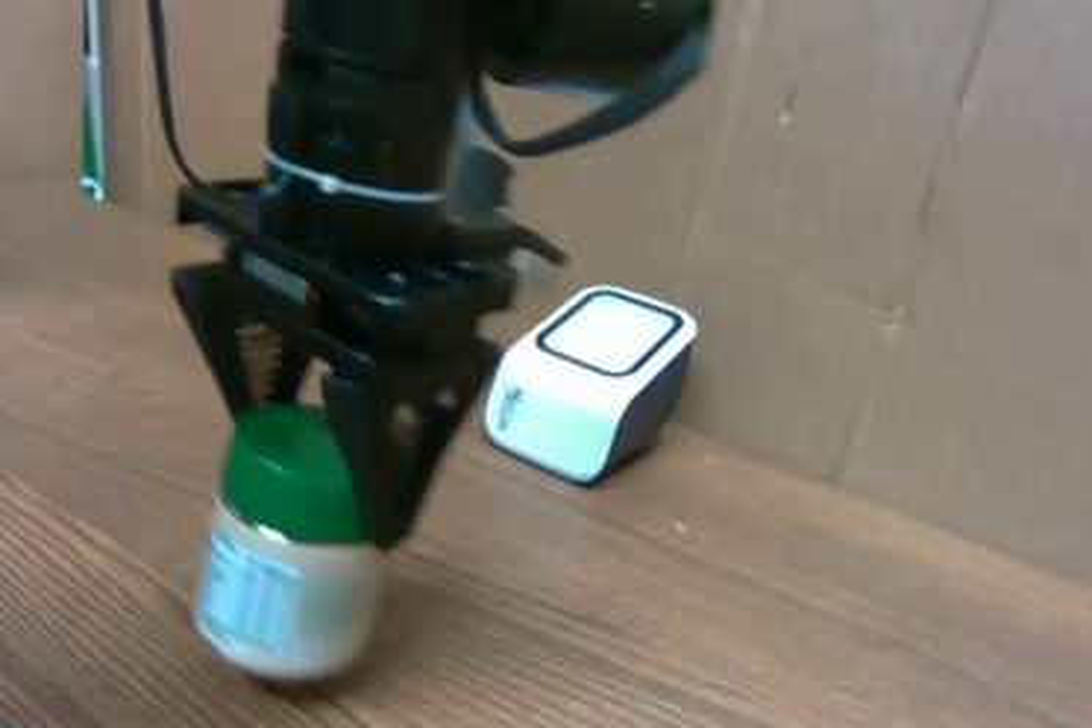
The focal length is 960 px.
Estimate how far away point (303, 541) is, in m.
0.32
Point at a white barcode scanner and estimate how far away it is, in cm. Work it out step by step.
Pixel: (588, 380)
Endpoints: (511, 347), (671, 413)
Span in pixels = √((671 − 511)² + (413 − 347)²) = 173 px
Real span ≈ 11.1 cm
Depth = focal length × real span ÷ span in pixels = 960 × 11.1 ÷ 173 = 61.6 cm
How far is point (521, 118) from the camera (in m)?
0.71
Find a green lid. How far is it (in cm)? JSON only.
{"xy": [289, 491], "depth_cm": 31.7}
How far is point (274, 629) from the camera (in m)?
0.34
